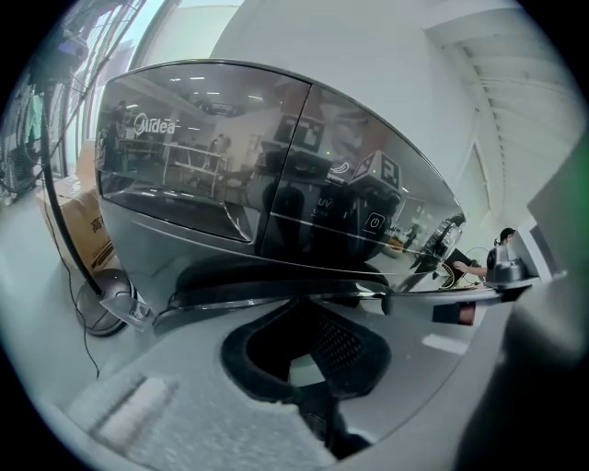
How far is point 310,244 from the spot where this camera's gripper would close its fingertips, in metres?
0.044

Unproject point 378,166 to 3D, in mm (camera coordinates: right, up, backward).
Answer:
(60, 48, -87)

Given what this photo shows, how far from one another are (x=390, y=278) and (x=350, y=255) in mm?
97

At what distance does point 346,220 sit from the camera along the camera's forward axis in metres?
0.105

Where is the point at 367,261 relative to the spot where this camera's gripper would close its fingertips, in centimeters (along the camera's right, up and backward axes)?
(6.8, 2.3, -2.5)

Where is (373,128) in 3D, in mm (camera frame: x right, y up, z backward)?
(52, 70, -73)

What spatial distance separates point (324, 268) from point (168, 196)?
14.5 centimetres

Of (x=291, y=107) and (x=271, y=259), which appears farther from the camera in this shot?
(x=271, y=259)

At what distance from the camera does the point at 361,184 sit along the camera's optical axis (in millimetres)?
92

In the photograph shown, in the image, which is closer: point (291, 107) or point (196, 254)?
point (291, 107)

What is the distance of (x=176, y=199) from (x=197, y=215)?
21mm

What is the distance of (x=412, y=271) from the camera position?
6.81 inches

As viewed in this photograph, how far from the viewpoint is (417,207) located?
110 mm

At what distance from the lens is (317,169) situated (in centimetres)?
8.4

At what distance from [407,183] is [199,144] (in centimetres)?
15.8

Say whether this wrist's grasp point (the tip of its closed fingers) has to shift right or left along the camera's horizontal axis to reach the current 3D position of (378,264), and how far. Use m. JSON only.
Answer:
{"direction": "right", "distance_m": 0.086}

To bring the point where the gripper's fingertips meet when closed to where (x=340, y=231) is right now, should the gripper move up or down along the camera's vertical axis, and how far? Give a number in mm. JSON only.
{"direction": "up", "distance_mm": 55}

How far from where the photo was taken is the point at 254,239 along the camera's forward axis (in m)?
0.105

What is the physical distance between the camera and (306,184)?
3.47 inches

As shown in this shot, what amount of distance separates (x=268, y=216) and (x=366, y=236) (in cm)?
8.7

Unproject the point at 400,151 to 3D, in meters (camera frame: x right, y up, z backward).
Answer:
(0.080, 0.062, -0.082)

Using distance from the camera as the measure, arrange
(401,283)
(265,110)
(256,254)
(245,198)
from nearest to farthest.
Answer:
1. (265,110)
2. (245,198)
3. (256,254)
4. (401,283)

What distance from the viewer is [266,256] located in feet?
0.374

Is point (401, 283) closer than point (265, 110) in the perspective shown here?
No

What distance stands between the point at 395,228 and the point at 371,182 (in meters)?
0.059

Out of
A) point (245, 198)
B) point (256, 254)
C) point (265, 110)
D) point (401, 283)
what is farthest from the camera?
point (401, 283)

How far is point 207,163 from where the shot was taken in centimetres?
7.4
